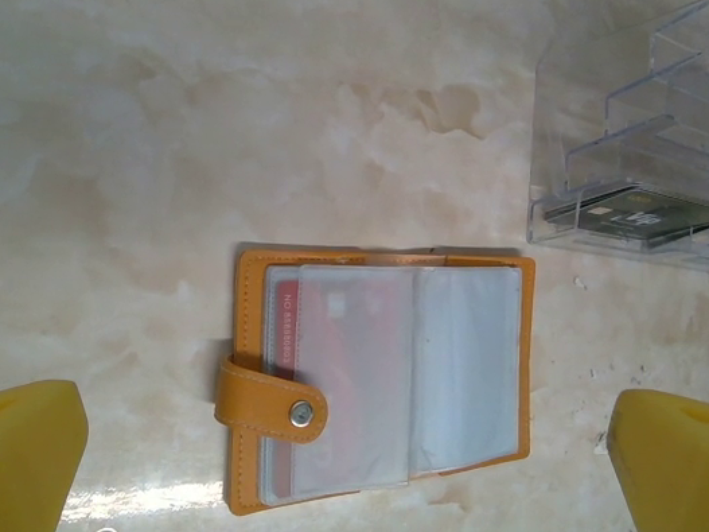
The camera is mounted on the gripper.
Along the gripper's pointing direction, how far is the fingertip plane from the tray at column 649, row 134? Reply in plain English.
Around 171 mm forward.
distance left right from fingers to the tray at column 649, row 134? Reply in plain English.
From here, 141 mm right.
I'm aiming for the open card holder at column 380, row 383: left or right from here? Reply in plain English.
Looks like right.
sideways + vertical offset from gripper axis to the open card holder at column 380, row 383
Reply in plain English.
Move 14 mm right and 93 mm down.
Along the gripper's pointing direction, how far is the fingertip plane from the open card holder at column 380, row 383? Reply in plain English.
About 106 mm.
